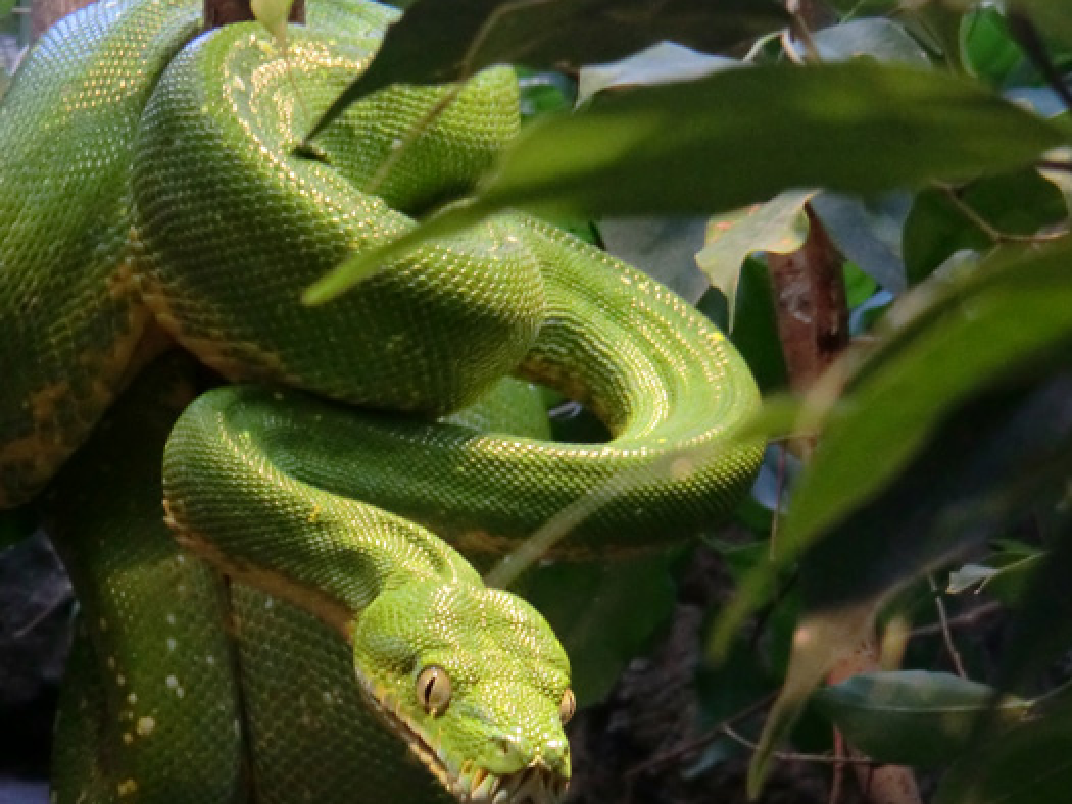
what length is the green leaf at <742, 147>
I'd put the green leaf at <742, 147> at 14.0cm.
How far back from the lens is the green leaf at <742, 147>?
I'd say 43.0cm.
